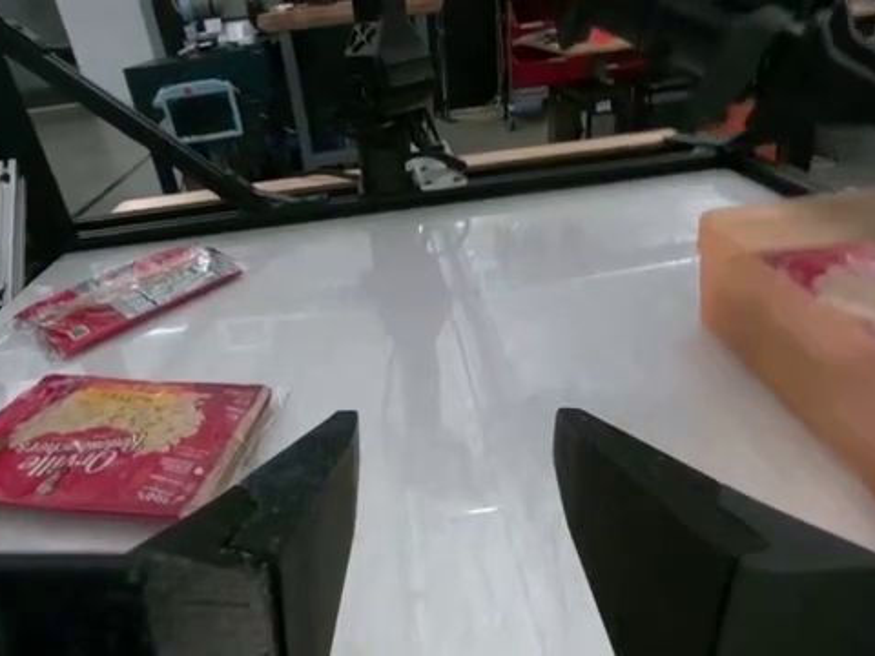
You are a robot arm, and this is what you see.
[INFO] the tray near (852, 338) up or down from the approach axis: down
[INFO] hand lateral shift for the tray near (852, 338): right 7.1 inches
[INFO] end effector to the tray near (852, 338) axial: 5.3 inches
